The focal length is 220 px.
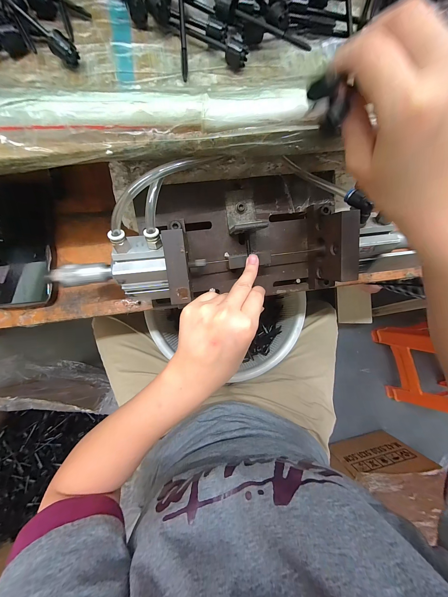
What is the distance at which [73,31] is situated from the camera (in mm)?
180

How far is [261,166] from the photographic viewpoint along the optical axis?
0.273 metres

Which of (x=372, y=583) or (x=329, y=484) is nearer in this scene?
(x=372, y=583)

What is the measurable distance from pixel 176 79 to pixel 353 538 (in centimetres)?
39.1

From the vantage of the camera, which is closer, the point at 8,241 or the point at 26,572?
the point at 26,572

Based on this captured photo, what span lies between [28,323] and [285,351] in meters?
0.450

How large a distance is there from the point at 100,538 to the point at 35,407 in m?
0.488

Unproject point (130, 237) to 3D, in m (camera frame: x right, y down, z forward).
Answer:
(-0.092, -0.060, 0.213)

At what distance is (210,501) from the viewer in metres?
0.209

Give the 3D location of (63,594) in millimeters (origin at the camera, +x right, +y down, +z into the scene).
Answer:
(-109, 201, 147)

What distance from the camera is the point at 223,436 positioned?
33.2cm

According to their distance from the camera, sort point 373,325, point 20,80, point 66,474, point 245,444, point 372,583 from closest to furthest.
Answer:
point 372,583, point 20,80, point 66,474, point 245,444, point 373,325

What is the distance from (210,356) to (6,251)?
0.355m

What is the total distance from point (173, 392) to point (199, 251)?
6.40 inches

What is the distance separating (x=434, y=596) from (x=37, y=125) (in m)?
0.407

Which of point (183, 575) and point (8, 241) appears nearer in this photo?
point (183, 575)

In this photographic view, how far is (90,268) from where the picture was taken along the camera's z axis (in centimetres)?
22.8

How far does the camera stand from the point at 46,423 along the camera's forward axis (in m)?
0.610

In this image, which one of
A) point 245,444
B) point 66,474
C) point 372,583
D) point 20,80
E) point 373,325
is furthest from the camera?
point 373,325

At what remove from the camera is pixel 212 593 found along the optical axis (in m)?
0.151

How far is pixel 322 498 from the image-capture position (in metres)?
0.193

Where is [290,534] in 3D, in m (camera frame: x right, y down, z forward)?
(0.053, 0.187, 0.171)

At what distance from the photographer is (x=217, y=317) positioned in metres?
0.179
